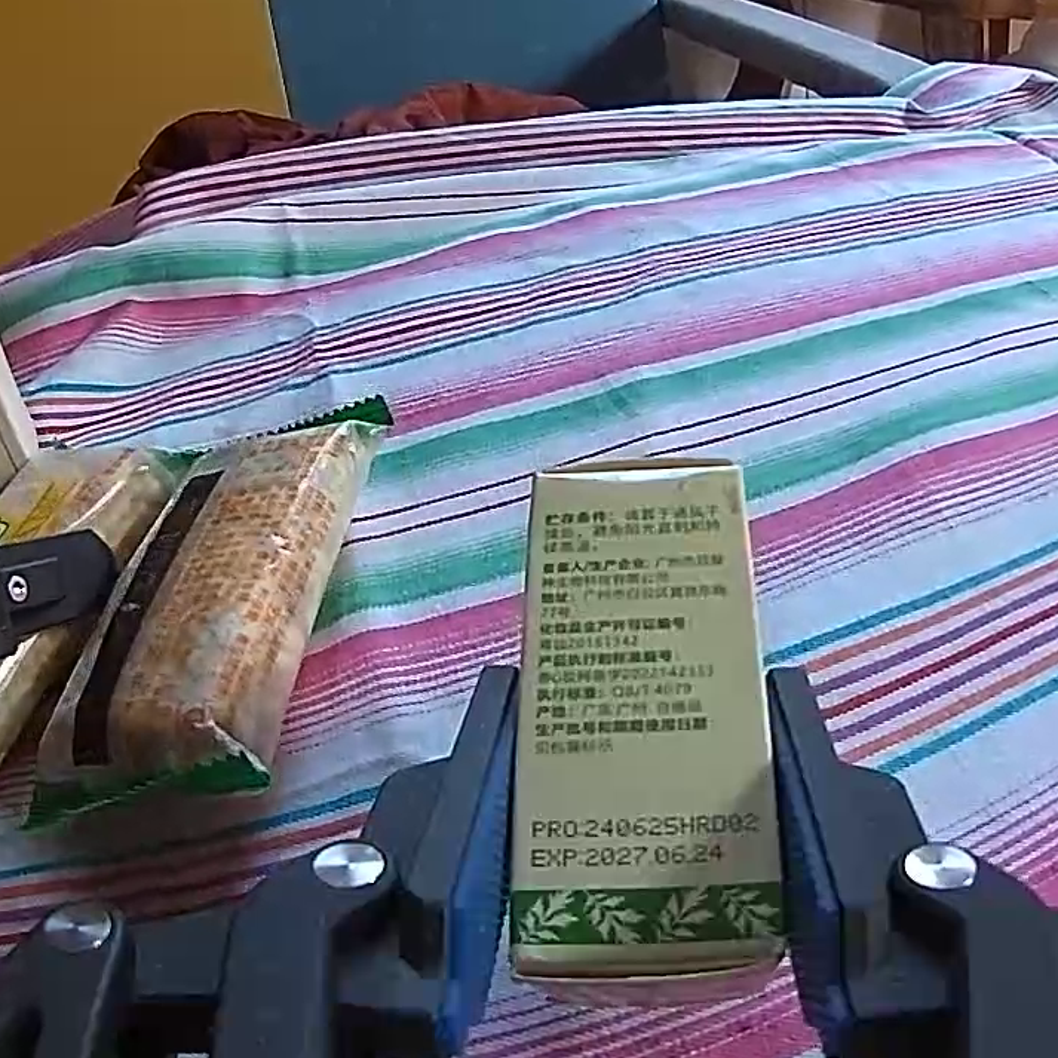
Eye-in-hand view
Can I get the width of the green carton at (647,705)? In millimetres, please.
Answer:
29
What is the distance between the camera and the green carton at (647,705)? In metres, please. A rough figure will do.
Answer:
0.11
